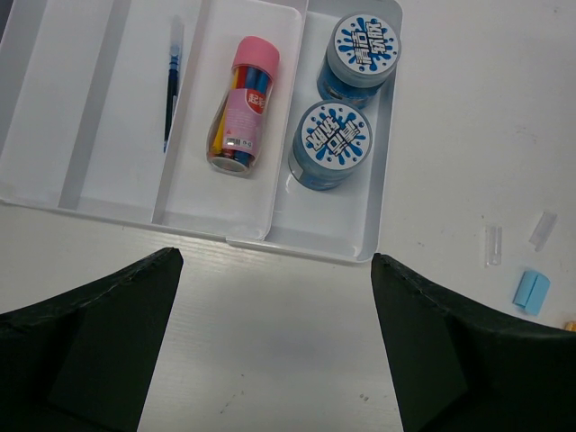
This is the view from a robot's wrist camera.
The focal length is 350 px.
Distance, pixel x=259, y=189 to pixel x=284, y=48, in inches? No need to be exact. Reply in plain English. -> Going straight from pixel x=259, y=189 to pixel x=284, y=48 covers 6 inches.
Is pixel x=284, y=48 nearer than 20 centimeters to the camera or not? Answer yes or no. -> No
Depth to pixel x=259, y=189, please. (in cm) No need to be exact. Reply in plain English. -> Measured from the camera, pixel x=259, y=189 is 35 centimeters away.
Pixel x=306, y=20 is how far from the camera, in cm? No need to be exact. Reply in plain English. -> From the viewpoint of this photo, pixel x=306, y=20 is 38 centimeters away.
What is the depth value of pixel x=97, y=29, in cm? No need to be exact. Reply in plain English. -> Seen from the camera, pixel x=97, y=29 lies at a depth of 35 centimeters.
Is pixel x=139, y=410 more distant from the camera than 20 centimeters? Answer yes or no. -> No
